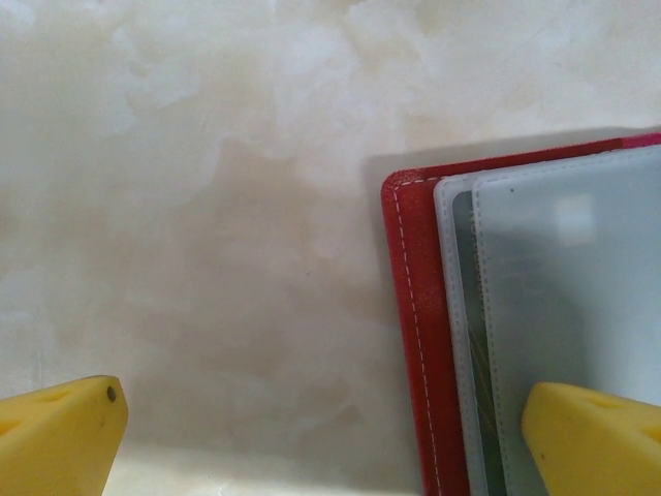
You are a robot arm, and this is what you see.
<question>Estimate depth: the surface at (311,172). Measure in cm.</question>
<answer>10.3 centimeters</answer>
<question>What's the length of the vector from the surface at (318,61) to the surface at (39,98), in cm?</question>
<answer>7.6 centimeters</answer>
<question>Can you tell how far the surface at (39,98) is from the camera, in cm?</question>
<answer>10.8 centimeters</answer>
